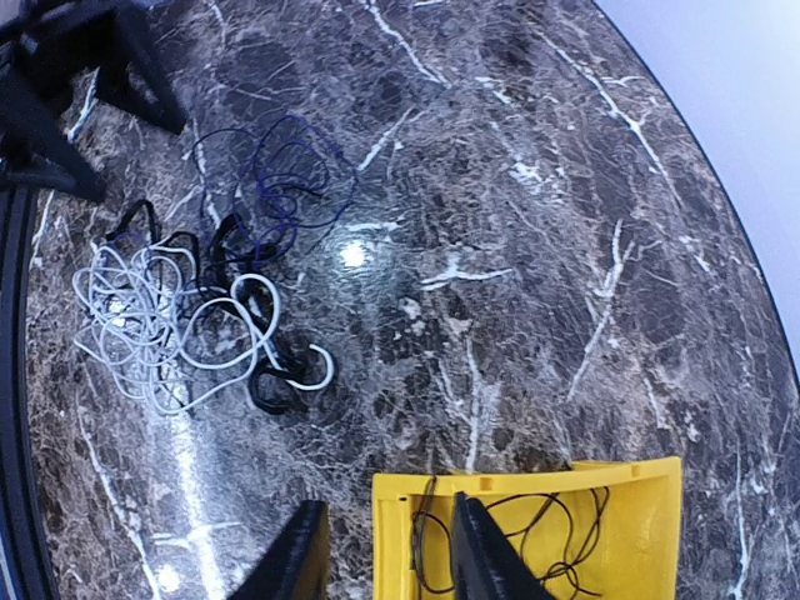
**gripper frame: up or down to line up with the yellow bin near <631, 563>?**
Down.

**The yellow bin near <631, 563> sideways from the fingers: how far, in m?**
Right 0.153 m.

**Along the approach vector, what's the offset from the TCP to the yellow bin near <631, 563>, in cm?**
About 5.2 cm.

